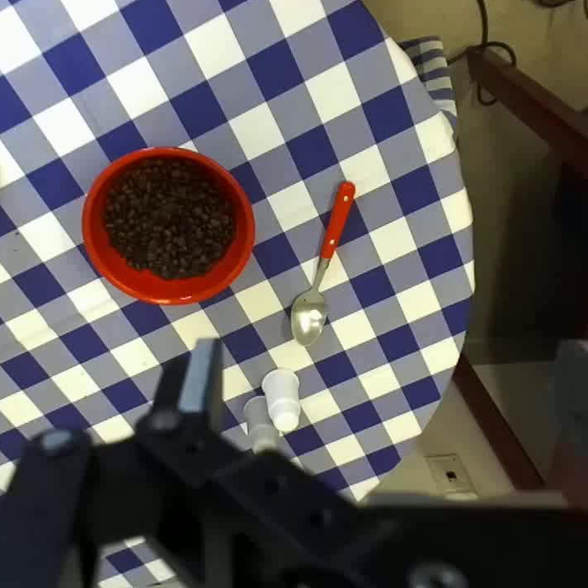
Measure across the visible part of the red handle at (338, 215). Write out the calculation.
True span ≈ 8.6 cm
Opposite edges: (325, 258), (349, 182)
Span in the image = sqrt((349 - 325)^2 + (258 - 182)^2) = 80 px
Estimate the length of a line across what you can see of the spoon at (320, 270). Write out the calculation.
True span ≈ 18.8 cm
Opposite edges: (300, 342), (346, 181)
Span in the image = sqrt((346 - 300)^2 + (342 - 181)^2) = 167 px
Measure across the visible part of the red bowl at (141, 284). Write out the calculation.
True span ≈ 16.3 cm
Opposite edges: (82, 225), (253, 225)
Span in the image = 253 - 82 = 171 px
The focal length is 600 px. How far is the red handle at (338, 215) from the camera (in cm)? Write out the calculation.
Distance = focal length * true span / span in the image = 600 * 8.6 / 80 = 64.5 cm
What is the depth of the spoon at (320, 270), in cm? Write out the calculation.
Distance = focal length * true span / span in the image = 600 * 18.8 / 167 = 67.5 cm
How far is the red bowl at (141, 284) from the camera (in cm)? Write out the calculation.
Distance = focal length * true span / span in the image = 600 * 16.3 / 171 = 57.2 cm
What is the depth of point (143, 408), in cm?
75.5
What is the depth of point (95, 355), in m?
0.71
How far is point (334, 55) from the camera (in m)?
0.56
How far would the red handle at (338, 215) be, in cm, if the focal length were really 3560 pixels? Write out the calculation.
Distance = focal length * true span / span in the image = 3560 * 8.6 / 80 = 382.7 cm
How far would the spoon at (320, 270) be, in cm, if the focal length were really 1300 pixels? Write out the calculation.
Distance = focal length * true span / span in the image = 1300 * 18.8 / 167 = 146.3 cm
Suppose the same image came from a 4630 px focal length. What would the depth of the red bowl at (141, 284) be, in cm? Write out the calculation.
Distance = focal length * true span / span in the image = 4630 * 16.3 / 171 = 441.3 cm
